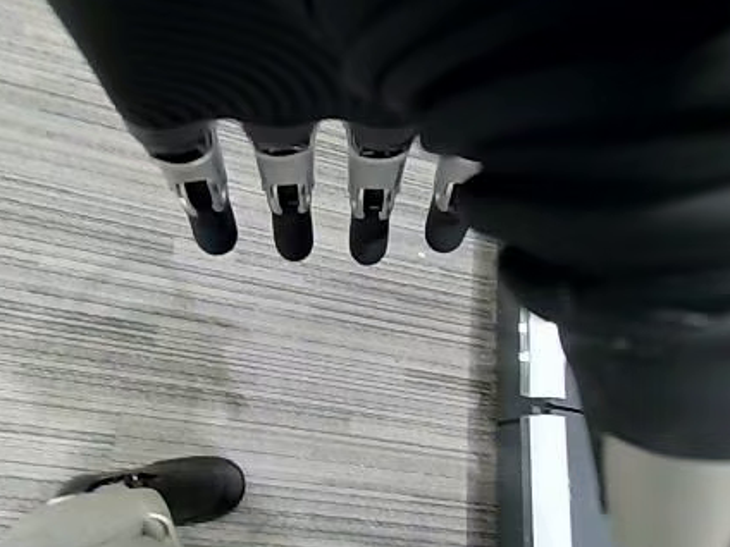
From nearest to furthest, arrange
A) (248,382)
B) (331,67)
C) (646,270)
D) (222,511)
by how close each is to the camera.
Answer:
(646,270) < (331,67) < (222,511) < (248,382)

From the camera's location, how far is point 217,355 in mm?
635

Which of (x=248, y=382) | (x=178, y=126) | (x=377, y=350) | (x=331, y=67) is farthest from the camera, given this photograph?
(x=377, y=350)

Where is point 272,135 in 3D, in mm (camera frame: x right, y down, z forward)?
(-19, -29, 118)

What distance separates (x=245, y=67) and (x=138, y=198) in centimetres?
65.1

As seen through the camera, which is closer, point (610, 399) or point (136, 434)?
point (610, 399)

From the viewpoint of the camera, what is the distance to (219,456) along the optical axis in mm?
595

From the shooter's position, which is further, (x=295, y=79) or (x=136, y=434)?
(x=136, y=434)

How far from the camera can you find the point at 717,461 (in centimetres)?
5.5

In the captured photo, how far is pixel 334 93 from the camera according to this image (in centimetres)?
9.0

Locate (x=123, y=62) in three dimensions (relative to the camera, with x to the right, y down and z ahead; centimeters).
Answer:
(-3.5, -3.0, 8.1)

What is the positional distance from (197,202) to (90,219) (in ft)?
1.798

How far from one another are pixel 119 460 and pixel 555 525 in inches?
18.15

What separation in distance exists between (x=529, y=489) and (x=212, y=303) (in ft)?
1.375

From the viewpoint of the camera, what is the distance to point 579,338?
0.198ft

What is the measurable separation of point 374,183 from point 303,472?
1.764 ft

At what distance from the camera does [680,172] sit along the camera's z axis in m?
0.049

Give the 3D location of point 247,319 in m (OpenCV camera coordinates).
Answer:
(-0.144, 0.058, 0.661)

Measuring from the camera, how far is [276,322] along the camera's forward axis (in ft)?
2.196

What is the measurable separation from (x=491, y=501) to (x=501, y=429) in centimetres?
9.5

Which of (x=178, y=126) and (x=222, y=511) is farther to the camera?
(x=222, y=511)

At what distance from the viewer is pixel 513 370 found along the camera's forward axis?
25.34 inches

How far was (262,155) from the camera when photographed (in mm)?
154
